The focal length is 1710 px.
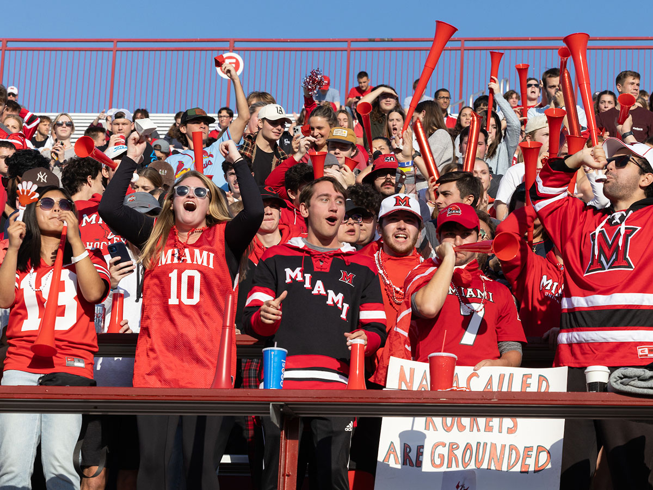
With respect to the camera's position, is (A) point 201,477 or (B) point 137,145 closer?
(A) point 201,477

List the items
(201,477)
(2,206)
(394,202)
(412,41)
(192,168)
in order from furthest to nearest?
(412,41) > (192,168) > (2,206) > (394,202) > (201,477)

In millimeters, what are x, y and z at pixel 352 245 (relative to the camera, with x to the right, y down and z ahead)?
(199, 2, 13180)

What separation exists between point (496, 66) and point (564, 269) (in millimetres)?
9682

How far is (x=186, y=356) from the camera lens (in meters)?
8.94

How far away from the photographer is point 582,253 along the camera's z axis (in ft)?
30.3

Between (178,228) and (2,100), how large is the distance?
1321cm

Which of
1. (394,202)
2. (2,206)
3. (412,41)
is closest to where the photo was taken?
(394,202)

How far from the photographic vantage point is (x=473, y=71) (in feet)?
104

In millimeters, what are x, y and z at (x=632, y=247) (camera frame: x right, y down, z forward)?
(1589, 16, 8898)

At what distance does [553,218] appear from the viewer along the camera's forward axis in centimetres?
970

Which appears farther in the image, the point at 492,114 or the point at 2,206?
the point at 492,114

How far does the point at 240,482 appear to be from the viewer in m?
11.6

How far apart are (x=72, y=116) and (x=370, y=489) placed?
26330 millimetres

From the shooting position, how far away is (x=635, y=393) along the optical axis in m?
6.62

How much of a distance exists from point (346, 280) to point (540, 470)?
151 cm

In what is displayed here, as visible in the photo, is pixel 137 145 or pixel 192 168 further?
pixel 192 168

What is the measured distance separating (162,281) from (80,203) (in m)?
3.97

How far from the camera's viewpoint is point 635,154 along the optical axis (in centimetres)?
937

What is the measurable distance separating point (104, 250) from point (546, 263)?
320 cm

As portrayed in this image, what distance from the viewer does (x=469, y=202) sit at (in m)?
12.5

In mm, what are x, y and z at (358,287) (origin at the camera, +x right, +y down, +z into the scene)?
(177, 230, 9352)

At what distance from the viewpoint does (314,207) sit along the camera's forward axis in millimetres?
9781
